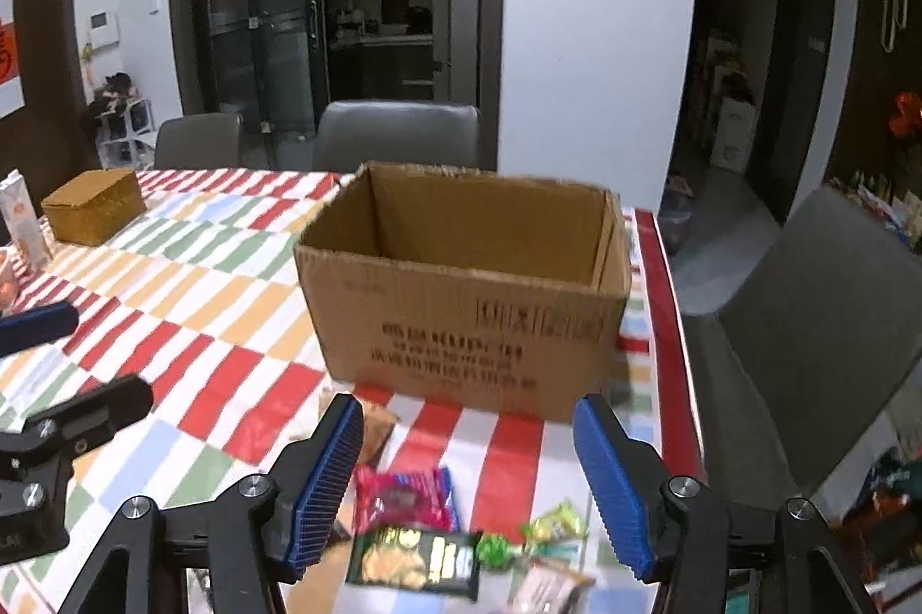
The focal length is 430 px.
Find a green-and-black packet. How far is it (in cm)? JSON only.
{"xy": [417, 559], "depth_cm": 24.1}
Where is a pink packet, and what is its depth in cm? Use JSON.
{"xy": [403, 496], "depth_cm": 26.8}
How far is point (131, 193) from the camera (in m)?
0.646
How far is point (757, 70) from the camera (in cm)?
253.2
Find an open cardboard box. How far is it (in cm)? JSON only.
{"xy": [470, 292], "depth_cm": 26.9}
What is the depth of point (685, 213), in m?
1.799
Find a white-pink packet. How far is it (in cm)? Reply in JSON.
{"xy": [536, 598], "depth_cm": 20.5}
